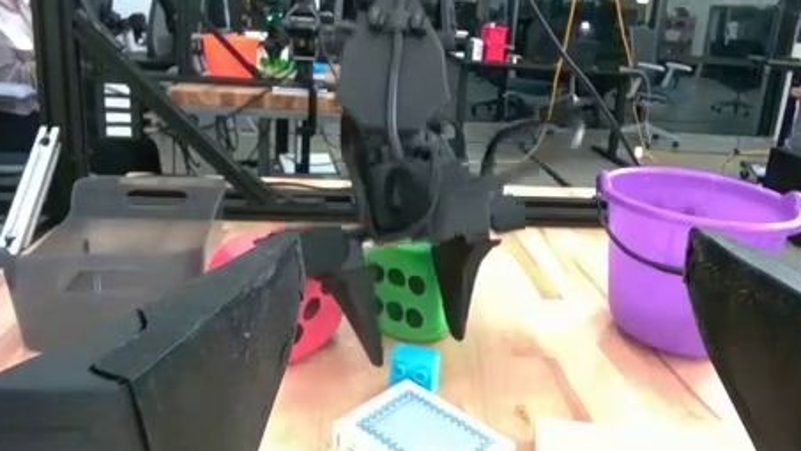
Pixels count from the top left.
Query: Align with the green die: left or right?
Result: left
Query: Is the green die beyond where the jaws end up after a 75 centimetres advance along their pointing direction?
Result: nope
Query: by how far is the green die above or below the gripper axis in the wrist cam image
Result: down by 23.2 centimetres
